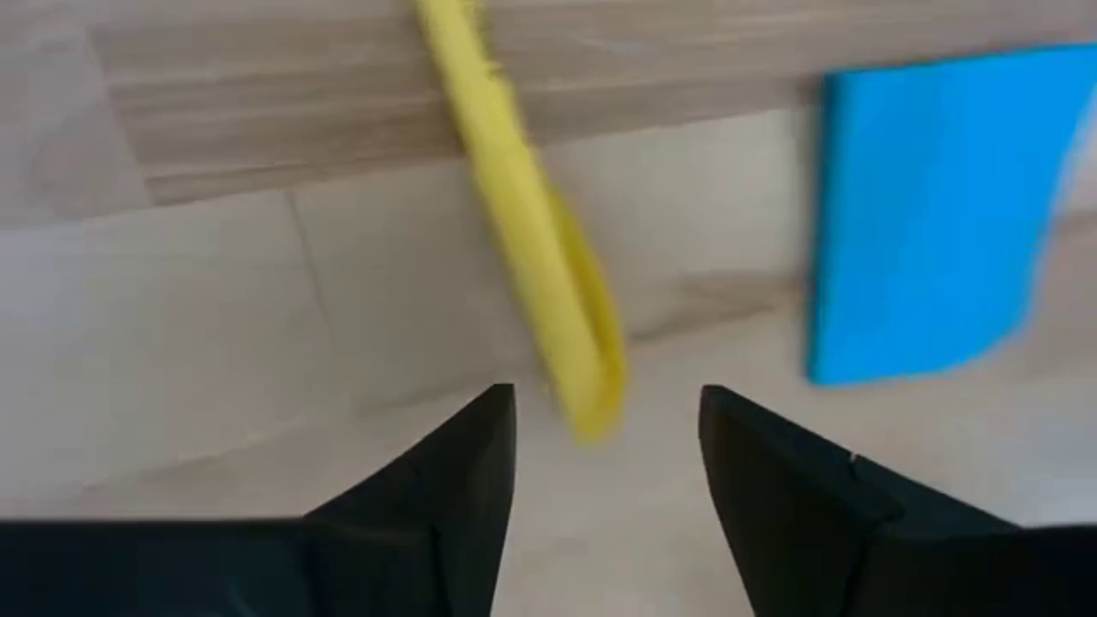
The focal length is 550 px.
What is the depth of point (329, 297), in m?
0.10
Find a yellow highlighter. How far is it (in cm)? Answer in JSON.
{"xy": [545, 251], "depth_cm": 10.6}
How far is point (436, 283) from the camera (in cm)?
10.9
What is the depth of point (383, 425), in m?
0.11
